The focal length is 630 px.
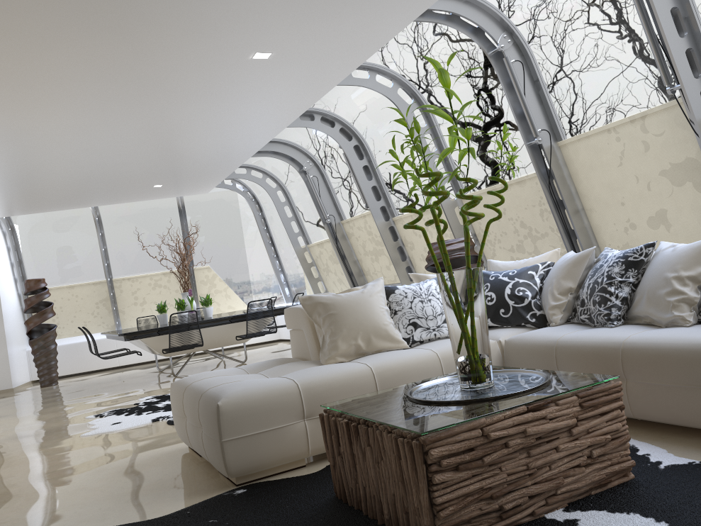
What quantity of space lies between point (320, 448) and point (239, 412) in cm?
51

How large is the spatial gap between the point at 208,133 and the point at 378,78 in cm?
204

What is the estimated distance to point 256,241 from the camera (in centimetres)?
1273

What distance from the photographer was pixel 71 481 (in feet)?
12.8

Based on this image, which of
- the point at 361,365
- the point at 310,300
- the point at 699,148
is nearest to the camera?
the point at 361,365

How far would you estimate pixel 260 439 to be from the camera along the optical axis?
3.26 m

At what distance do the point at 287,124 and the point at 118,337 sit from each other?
3.81 meters

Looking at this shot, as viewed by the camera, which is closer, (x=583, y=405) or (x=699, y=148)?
(x=583, y=405)

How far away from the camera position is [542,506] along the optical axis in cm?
238

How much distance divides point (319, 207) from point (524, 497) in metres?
7.78

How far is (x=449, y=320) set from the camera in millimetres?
2732

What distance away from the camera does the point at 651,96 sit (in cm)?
482

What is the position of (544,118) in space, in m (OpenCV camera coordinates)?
(1.74, -1.30, 5.65)

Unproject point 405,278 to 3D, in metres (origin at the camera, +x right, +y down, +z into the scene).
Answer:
(0.75, 0.22, 8.53)

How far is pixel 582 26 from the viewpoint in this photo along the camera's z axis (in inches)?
199

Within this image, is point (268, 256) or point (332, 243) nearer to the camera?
point (332, 243)

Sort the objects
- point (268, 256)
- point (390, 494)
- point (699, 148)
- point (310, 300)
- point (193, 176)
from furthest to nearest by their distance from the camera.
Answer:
point (268, 256) → point (193, 176) → point (699, 148) → point (310, 300) → point (390, 494)

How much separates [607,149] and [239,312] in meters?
5.84

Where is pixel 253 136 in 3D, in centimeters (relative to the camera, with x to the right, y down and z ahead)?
(-119, -155, 768)

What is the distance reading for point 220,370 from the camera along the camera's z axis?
4.35m

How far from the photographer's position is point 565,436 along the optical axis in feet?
7.81

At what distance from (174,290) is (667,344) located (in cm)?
1075
